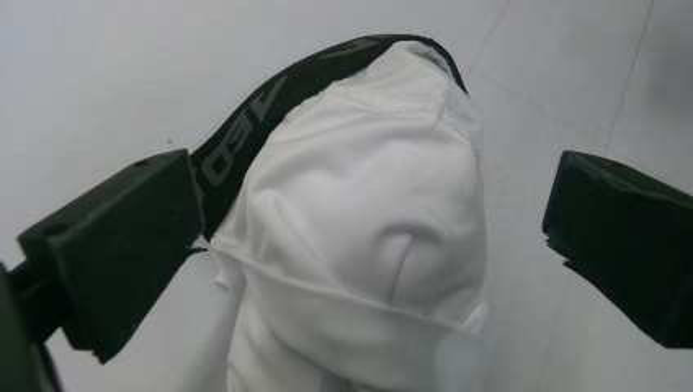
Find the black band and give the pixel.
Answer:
(263, 106)

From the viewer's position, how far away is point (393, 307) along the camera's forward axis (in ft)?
0.28

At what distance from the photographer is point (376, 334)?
0.08 metres

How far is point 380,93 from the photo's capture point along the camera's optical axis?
10.8cm

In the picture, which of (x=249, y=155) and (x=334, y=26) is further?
(x=334, y=26)

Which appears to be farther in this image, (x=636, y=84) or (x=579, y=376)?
(x=636, y=84)

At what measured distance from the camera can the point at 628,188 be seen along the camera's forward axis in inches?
2.63

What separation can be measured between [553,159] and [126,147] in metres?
0.22

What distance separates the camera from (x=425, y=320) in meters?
0.09

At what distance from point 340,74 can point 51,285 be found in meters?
0.10

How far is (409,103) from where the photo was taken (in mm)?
105

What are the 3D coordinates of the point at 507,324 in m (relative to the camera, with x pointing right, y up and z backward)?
(0.072, -0.057, -0.158)

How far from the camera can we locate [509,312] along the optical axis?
160 mm

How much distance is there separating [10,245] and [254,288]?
114 millimetres

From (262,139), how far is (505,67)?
0.553ft

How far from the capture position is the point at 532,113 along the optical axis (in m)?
0.21

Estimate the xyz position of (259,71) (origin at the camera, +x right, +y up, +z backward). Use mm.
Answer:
(-47, 67, -189)

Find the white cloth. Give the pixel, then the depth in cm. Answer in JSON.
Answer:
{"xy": [360, 245], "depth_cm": 8.7}

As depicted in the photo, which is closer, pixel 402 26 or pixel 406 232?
pixel 406 232
